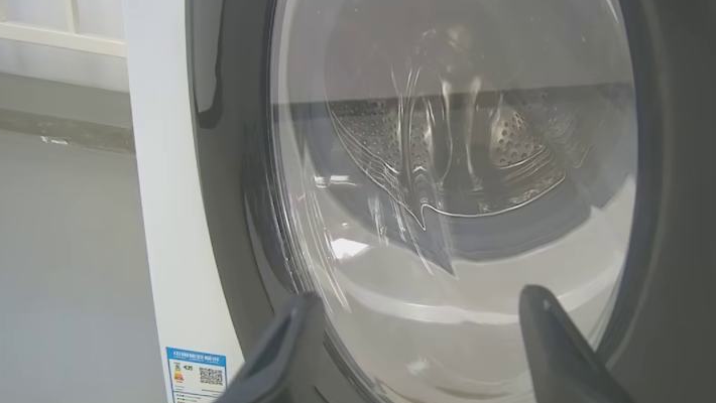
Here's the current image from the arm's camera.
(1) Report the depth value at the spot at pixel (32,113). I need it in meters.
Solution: 1.161
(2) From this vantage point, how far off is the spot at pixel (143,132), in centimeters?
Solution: 46.4
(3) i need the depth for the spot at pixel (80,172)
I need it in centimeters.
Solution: 111.0
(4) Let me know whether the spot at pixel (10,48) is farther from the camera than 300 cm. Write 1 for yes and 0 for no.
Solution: 0
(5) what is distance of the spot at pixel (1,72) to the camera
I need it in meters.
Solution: 1.312
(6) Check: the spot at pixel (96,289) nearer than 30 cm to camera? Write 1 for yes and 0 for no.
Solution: 0
